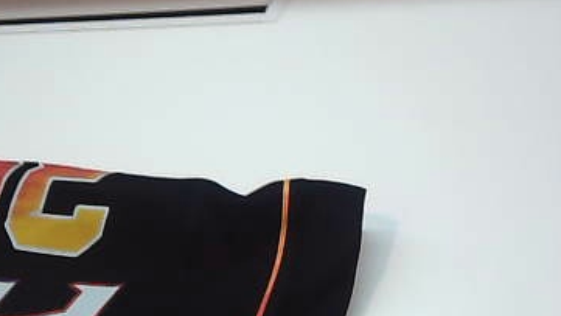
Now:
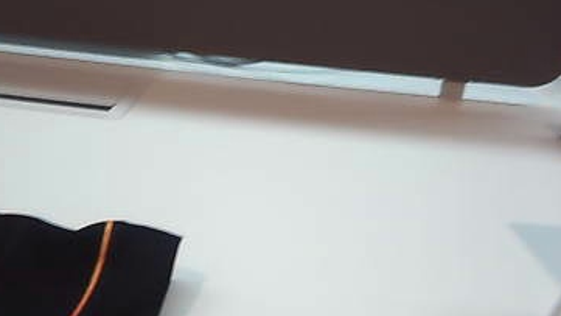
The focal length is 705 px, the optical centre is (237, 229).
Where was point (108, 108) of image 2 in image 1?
[262, 8]
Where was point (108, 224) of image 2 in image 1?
[284, 185]
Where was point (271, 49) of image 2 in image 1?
out of view
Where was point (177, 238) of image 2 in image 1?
[361, 191]
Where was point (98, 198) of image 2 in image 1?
[270, 132]
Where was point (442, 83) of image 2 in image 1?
out of view
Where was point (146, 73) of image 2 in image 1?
out of view
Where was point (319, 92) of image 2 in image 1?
out of view
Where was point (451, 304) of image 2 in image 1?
out of view
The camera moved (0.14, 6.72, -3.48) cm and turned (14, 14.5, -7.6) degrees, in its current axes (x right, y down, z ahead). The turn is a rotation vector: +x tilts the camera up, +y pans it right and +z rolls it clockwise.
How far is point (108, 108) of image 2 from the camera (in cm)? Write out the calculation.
In image 1: (262, 8)
Lens distortion: small
Corrected for the turn = (262, 8) rotated by (-14, -14.5, 7.6) degrees = (101, 178)
Parallax in y = 178 - 108 = 70 px
Pixels from centre = 178 - 229 = -51 px
Depth = (focal length · move down - pixels from centre · move ahead) / parallax = (705 · 6.72 - (-51) · (-3.48)) / 70 = (4737.6 - 177.48) / 70 = 4560.12 / 70 = 65.1 cm
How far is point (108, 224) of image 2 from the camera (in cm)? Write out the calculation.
In image 1: (284, 185)
Lens distortion: small
Corrected for the turn = (284, 185) rotated by (-14, -14.5, 7.6) degrees = (97, 354)
Parallax in y = 354 - 224 = 130 px
Pixels from centre = 354 - 229 = 125 px
Depth = (focal length · move down - pixels from centre · move ahead) / parallax = (705 · 6.72 - 125 · (-3.48)) / 130 = (4737.6 - (-435)) / 130 = 5172.6 / 130 = 39.8 cm
